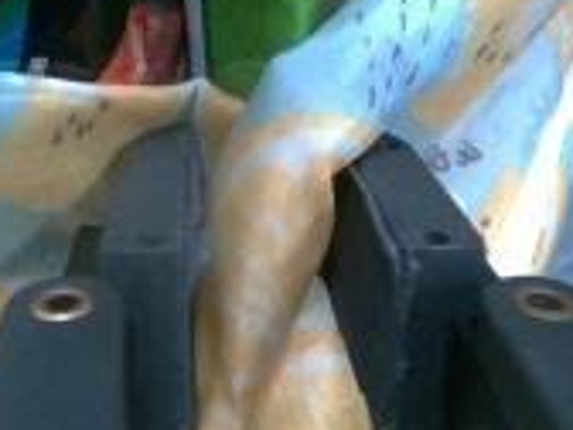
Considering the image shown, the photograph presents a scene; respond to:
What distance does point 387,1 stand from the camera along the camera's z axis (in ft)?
0.299

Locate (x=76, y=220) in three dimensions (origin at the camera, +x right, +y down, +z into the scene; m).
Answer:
(-0.029, 0.001, 0.100)

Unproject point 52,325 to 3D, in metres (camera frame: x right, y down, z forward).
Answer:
(-0.021, 0.010, 0.066)

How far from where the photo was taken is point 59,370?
0.200 ft

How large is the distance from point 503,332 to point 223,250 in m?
0.035

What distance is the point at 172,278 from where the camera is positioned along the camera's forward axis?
0.250ft

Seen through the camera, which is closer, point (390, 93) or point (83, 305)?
point (83, 305)

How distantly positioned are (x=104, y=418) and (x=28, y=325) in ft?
0.045

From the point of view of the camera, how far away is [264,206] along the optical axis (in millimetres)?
89

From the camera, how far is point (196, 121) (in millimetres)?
107

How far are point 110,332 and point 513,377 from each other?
0.035 m

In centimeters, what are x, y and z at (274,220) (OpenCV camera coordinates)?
(-0.2, 0.0, 8.9)

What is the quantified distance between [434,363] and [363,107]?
31mm

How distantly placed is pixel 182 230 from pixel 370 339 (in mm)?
24

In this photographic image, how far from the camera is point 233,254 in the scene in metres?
0.090

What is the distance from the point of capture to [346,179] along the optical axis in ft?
0.302

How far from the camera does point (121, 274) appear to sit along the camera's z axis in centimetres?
7.5

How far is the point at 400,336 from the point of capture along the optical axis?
0.079 metres
